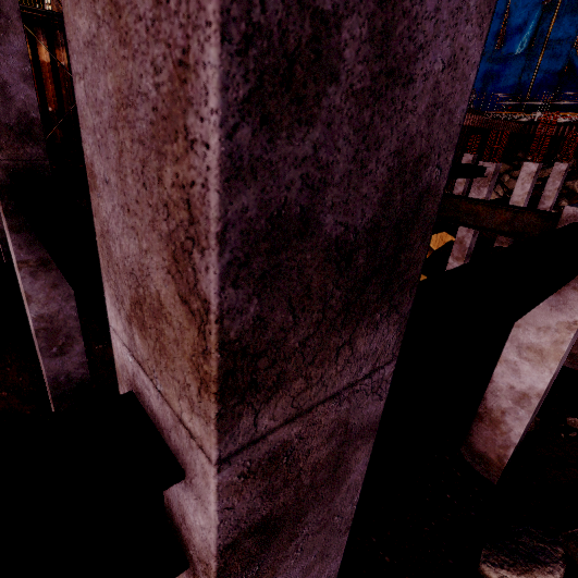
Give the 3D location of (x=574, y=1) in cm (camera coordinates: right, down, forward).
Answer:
(2966, -2998, 3870)

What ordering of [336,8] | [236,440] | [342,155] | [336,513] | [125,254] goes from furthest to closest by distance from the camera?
[336,513] → [125,254] → [236,440] → [342,155] → [336,8]

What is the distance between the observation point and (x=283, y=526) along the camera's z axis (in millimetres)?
916

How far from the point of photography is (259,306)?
1.80 ft

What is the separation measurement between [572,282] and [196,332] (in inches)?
202

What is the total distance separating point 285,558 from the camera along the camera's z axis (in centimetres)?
101

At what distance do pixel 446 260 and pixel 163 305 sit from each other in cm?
1971

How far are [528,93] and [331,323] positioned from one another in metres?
49.1

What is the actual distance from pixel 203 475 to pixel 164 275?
40 cm

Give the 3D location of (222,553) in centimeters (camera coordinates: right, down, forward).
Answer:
(-15, 59, 76)

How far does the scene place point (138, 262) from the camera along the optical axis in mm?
689

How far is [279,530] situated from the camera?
2.98 ft

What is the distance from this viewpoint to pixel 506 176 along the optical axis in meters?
34.0

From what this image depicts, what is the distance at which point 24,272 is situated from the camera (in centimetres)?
450

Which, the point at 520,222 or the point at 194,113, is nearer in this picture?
the point at 194,113

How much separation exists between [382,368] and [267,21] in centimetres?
82

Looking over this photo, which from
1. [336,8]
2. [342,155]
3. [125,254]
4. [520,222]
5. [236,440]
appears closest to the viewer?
[336,8]

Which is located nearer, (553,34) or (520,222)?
(520,222)

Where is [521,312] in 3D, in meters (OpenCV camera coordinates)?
(1.66, 0.18, 2.59)

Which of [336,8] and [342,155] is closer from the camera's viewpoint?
[336,8]

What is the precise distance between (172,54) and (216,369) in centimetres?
43

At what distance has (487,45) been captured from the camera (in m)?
45.0

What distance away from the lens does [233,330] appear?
1.74 ft
